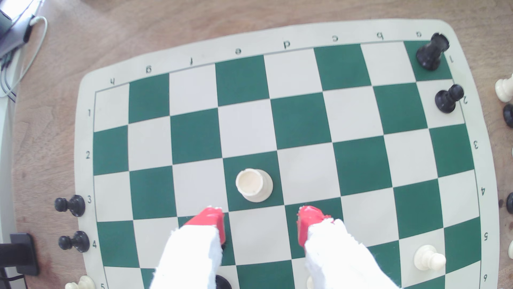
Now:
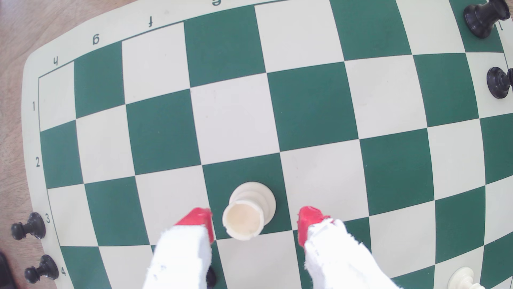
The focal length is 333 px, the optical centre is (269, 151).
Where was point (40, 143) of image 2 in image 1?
[93, 141]
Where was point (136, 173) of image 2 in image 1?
[173, 163]
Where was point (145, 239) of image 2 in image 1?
[174, 212]
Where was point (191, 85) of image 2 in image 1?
[219, 105]
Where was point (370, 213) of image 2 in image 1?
[341, 194]
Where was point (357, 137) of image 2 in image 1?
[331, 141]
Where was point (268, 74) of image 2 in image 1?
[271, 100]
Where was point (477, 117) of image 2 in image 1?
[426, 127]
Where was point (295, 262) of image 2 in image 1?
[286, 233]
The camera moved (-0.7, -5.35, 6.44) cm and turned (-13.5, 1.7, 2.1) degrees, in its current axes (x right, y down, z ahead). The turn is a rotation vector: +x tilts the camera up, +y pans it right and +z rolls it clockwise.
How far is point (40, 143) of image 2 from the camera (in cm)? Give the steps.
In image 1: (93, 141)
Lens distortion: too large to triangulate
Depth: about 16.4 cm
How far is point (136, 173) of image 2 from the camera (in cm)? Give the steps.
In image 1: (173, 163)
Lens distortion: too large to triangulate
Depth: about 15.9 cm
